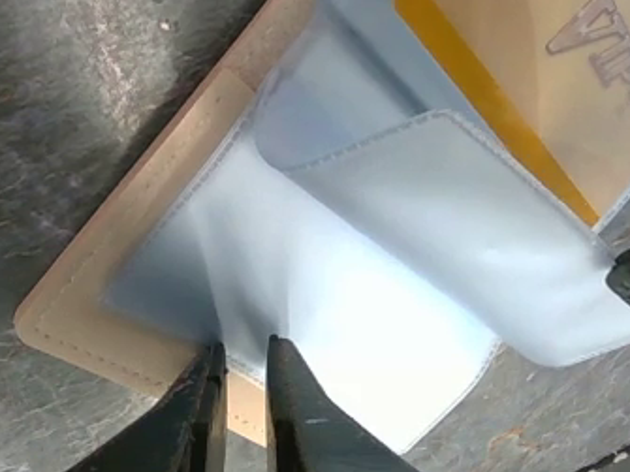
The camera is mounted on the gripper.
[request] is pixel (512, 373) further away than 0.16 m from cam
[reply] Yes
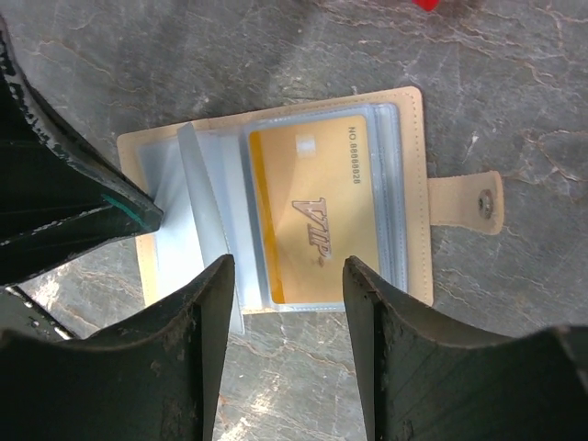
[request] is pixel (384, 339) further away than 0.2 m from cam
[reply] No
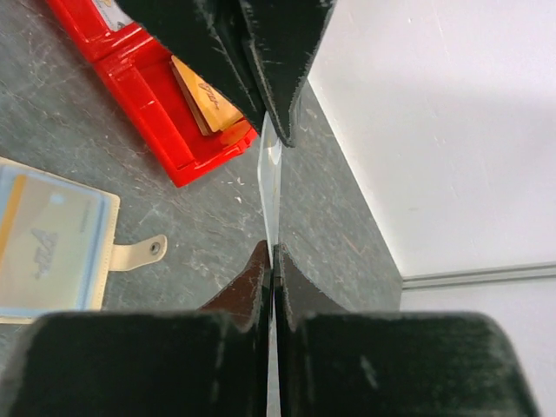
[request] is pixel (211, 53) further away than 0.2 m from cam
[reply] No
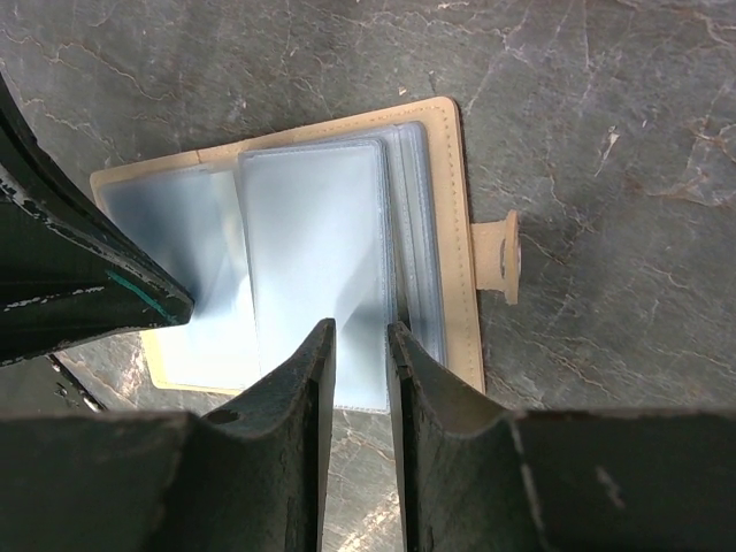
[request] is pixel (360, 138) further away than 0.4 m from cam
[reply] No
